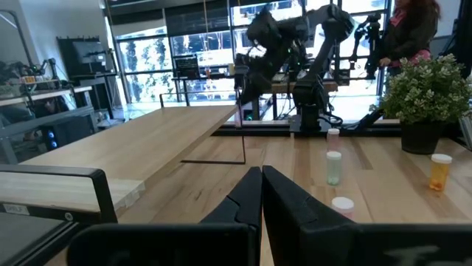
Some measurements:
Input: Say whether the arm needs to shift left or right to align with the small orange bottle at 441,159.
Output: right
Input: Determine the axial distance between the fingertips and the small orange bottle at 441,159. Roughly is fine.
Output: 27cm
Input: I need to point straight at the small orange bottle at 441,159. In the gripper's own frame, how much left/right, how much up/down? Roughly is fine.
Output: right by 33cm / down by 12cm
